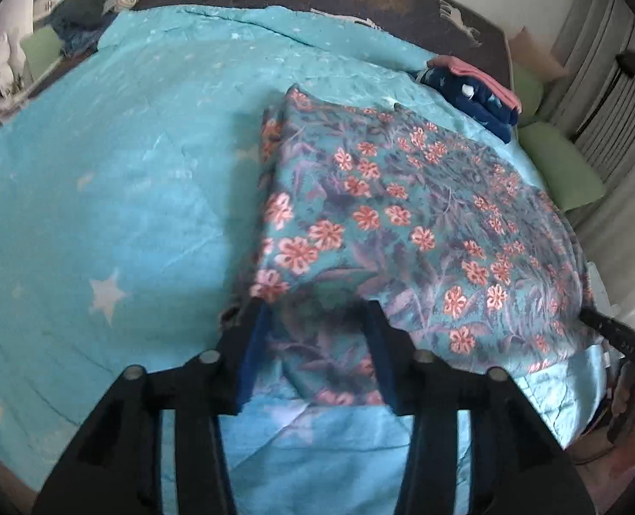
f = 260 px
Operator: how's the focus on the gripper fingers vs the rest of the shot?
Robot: The black fingers in the foreground look blurry, while the cloth behind them is somewhat clearer.
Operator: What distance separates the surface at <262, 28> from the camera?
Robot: Around 0.562 metres.
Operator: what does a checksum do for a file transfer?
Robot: It lets the receiver check whether the data was changed or corrupted along the way.
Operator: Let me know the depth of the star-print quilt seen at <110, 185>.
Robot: Around 0.142 metres.
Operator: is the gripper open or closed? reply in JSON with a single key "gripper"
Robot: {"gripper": "open"}
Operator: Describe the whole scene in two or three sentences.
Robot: A teal floral cloth is spread out on a bed covered with a light blue quilt with pale stars. A small stack of folded pink and navy fabric sits near the far right edge, with green cushions and grey curtains beyond it. Black gripper fingers reach in from the bottom, and part of another black tool shows at the right edge.
